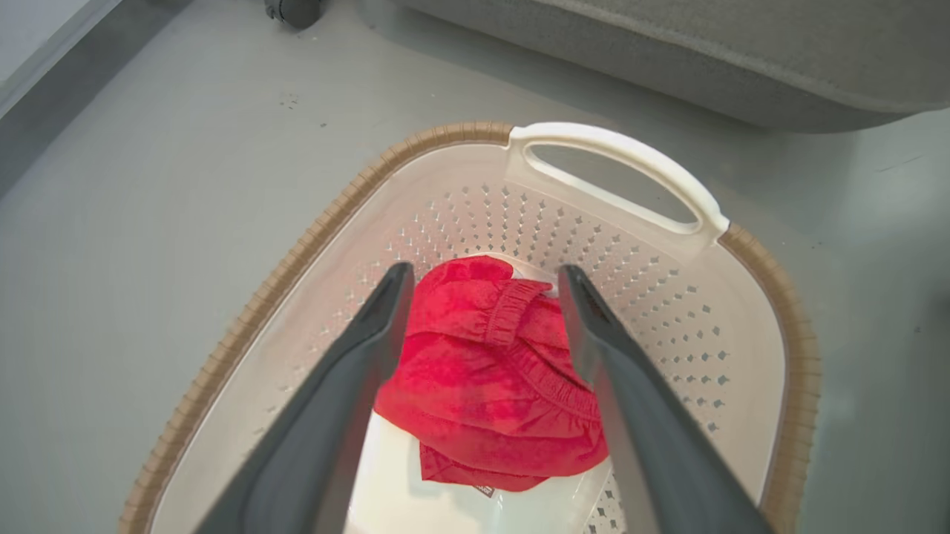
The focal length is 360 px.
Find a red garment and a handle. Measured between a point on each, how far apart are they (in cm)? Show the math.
Red garment: pixel (486, 394), depth: about 23.0 cm
Handle: pixel (595, 139), depth: about 16.2 cm
Difference across the image: about 14.7 cm
Depth difference = 23.0 - 16.2 = 6.8 cm
Straight-line distance = sqrt(difference across the image^2 + depth difference^2) = sqrt(14.7^2 + 6.8^2) = 16.2 cm
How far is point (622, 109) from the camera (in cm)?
38.9
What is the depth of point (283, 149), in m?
0.398
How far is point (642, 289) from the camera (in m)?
0.236
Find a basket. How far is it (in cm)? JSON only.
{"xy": [456, 197], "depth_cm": 22.5}
